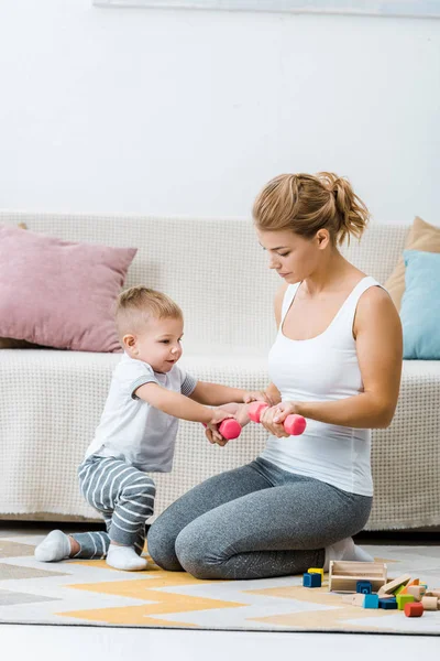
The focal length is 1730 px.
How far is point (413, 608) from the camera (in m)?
3.19
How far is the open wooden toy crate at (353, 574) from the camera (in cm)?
345.4
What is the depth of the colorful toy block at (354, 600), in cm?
330.6
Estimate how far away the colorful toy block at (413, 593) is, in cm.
328.7
